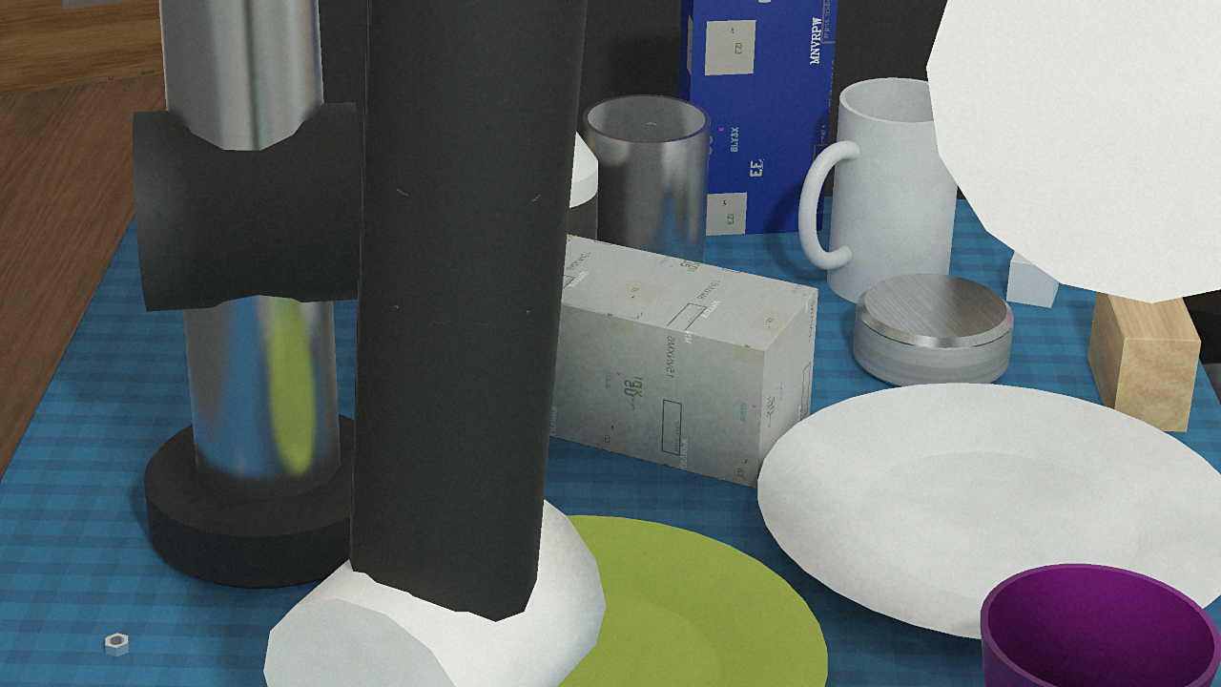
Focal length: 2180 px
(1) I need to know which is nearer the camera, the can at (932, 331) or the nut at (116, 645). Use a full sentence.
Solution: Weighing the can at (932, 331) against the nut at (116, 645) for camera distance, the nearer is the nut.
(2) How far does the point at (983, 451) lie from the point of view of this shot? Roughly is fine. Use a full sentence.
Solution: The distance between the lens and the point at (983, 451) is 111 cm.
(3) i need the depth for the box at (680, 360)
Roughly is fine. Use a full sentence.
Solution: From where the picture was taken, the box at (680, 360) is about 107 cm away.
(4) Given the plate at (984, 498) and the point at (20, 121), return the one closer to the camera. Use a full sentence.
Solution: In this photo, of the plate at (984, 498) and the point at (20, 121), the one closer to the camera is the plate at (984, 498).
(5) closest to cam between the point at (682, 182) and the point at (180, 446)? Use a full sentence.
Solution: Depth-wise, of the point at (682, 182) and the point at (180, 446), the nearer is the point at (180, 446).
